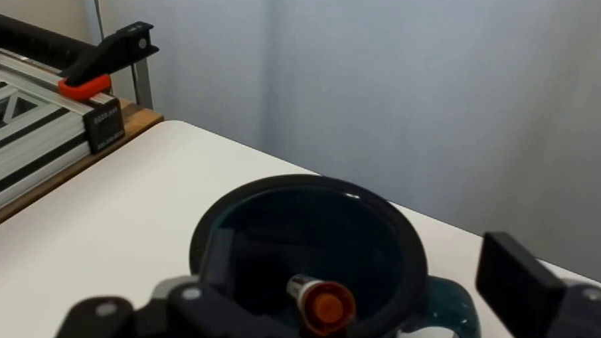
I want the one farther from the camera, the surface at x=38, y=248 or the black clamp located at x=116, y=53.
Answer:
The black clamp located at x=116, y=53 is further.
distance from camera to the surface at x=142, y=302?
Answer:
Close to 0.288 metres.
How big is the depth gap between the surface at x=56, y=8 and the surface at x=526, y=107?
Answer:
Depth difference is 0.412 metres.
